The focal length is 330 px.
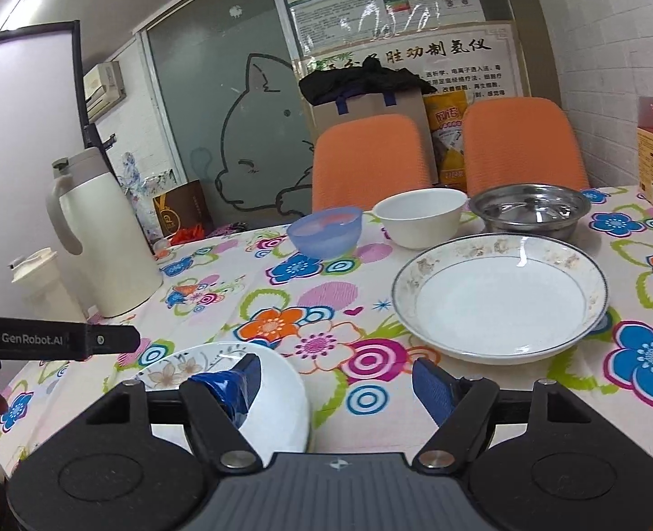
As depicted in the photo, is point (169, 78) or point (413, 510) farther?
point (169, 78)

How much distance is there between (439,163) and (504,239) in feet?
3.22

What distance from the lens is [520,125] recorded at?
78.0cm

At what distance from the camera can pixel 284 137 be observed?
4.966 ft

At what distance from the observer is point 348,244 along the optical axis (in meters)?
0.41

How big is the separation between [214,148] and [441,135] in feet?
3.72

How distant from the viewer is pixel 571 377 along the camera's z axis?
16.3 cm

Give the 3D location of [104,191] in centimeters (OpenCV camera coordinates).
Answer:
(-32.7, -11.2, 41.3)

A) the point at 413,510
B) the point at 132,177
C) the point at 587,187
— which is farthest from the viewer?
the point at 132,177

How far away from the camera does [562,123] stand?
731mm

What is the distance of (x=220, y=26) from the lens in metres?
1.30

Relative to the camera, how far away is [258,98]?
1.45m

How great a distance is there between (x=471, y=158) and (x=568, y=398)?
2.958 feet

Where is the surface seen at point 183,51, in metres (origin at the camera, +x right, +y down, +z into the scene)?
(-0.760, -1.127, 1.410)

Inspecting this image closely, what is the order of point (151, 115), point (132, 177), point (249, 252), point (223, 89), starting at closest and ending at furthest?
point (249, 252) < point (223, 89) < point (151, 115) < point (132, 177)

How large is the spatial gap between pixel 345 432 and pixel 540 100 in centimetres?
100.7

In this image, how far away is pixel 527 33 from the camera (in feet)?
3.03

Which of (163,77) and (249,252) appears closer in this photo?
(249,252)

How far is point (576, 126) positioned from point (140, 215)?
2.44m

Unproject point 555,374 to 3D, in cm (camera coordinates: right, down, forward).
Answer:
(14.4, 6.8, 17.0)

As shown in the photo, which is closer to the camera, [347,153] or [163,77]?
[347,153]

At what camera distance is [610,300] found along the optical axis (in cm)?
20.4

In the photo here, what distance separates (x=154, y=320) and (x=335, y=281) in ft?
0.80
